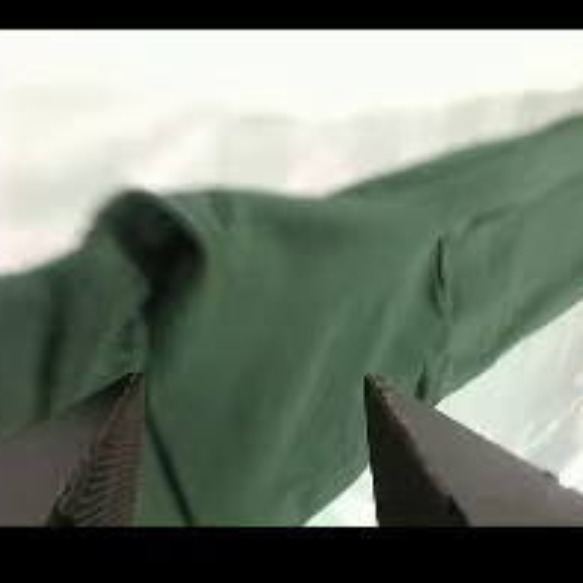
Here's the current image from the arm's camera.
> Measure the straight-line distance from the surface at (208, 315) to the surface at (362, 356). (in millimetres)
roughly 111 mm
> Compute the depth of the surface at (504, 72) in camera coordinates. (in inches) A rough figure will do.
Looks like 15 in.
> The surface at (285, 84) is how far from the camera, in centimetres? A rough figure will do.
26 cm.
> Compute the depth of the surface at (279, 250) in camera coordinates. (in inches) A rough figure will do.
It's roughly 11 in from the lens.
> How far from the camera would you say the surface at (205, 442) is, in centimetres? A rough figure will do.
The camera is 28 cm from the surface at (205, 442).
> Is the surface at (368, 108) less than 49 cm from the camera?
yes
